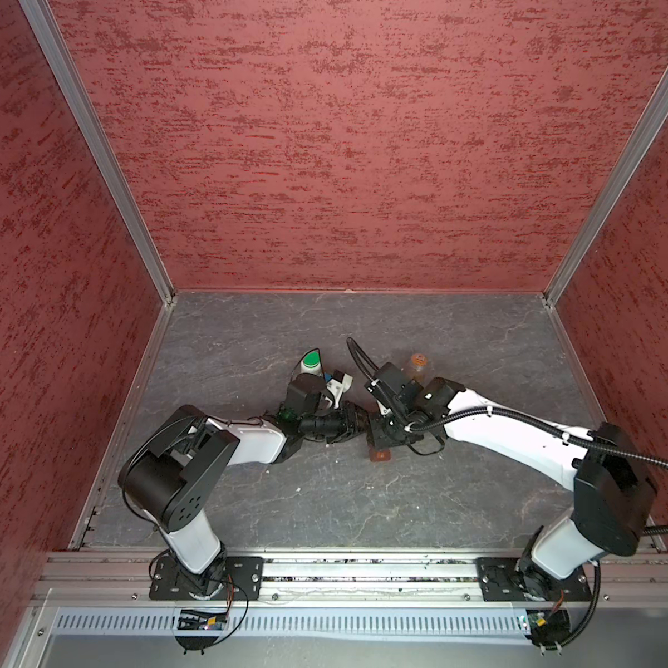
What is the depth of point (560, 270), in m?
1.18
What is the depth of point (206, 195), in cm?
101.9
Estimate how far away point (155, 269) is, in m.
1.19
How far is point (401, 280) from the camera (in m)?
1.24
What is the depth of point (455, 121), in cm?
86.2
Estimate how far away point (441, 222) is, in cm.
106.7
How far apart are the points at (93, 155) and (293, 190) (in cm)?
45.2
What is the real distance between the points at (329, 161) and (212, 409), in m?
0.66
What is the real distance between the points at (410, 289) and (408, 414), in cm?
70.5
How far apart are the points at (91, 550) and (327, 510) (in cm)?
48.1
